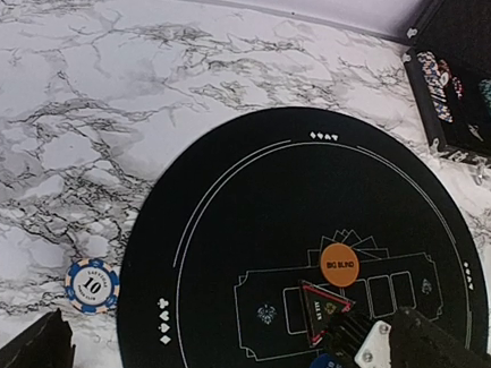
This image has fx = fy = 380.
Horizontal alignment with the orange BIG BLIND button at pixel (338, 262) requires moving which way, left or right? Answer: right
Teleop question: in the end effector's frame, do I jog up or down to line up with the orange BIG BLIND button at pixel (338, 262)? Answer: down
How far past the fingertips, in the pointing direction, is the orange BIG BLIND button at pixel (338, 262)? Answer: approximately 23.2 cm
